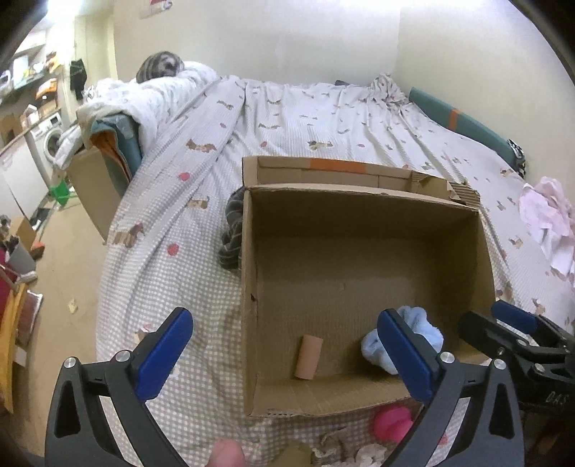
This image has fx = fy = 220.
Prompt: Is the spot at (273, 215) located more distant from the camera compared to the spot at (190, 290)? Return a boolean.
Response: false

Prompt: How far off is the spot at (130, 131) from whoever took this picture, in m?
Response: about 0.337 meters

Prompt: Which one is less deep in the scene, the spot at (143, 408) or the spot at (185, 250)?
Response: the spot at (143, 408)

Prompt: Find out if the spot at (413, 111) is farther than 1.8 meters from the camera
Return a boolean.
Response: false

Prompt: How far off is the spot at (143, 408) from the spot at (344, 165), in m?
Response: about 0.390 meters

Prompt: Is the spot at (344, 165) more distant from the camera than 0.5 meters? Return a boolean.
Response: false

